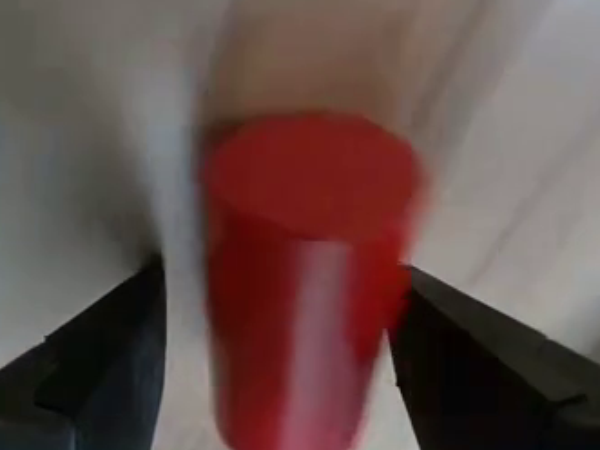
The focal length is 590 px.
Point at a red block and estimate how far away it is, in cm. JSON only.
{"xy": [309, 282], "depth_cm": 7.9}
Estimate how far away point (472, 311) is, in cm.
8.3
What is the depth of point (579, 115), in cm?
9.9
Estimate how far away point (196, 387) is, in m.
0.14
